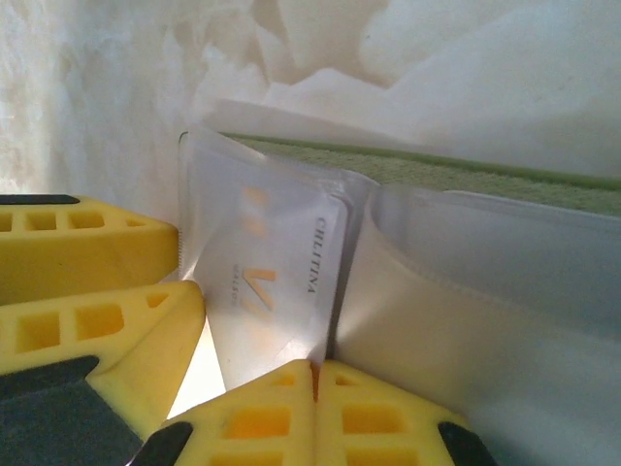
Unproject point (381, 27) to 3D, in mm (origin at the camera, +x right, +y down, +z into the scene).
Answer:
(14, -42, 76)

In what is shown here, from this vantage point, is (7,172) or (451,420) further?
(7,172)

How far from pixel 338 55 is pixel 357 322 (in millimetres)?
59

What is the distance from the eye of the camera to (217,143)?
0.108 metres

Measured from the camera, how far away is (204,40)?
0.111m

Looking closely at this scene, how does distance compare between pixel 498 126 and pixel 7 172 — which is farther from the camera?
pixel 7 172

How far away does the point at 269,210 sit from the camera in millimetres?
92

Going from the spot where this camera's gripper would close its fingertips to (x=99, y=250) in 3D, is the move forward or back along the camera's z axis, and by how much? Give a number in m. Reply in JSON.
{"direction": "forward", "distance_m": 0.024}

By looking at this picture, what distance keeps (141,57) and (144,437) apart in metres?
0.122

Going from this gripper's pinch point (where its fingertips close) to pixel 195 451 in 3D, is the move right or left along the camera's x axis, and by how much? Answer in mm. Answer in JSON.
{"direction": "left", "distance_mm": 18}

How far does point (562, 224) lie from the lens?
0.203ft

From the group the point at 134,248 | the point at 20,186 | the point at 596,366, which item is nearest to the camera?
the point at 596,366

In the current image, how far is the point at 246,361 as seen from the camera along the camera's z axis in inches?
4.34

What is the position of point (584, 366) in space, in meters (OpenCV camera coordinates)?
(0.046, 0.021, 0.063)

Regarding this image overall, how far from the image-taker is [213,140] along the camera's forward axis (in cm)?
11.1

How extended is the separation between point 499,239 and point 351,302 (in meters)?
0.033

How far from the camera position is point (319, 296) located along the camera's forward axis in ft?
0.283

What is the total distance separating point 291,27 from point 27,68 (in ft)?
0.646

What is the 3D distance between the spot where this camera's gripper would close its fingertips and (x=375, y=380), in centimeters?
2.0

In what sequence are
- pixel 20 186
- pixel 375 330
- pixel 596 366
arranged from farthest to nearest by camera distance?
pixel 20 186, pixel 375 330, pixel 596 366

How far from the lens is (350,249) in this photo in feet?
0.263

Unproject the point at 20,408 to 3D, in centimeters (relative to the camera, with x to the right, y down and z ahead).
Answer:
(-5.4, 3.2, 7.0)

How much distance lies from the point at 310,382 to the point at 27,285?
91 millimetres

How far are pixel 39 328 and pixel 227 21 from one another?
3.56 inches

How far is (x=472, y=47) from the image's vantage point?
66 millimetres

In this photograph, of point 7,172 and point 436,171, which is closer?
point 436,171

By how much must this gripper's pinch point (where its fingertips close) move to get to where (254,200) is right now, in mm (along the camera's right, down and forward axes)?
(-15, -44, 2)
